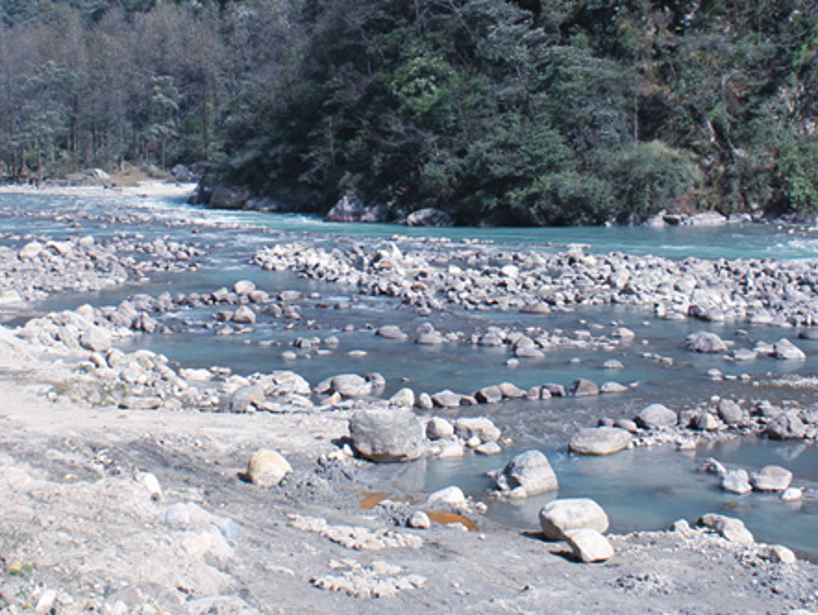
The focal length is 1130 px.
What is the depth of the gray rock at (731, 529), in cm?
734.0
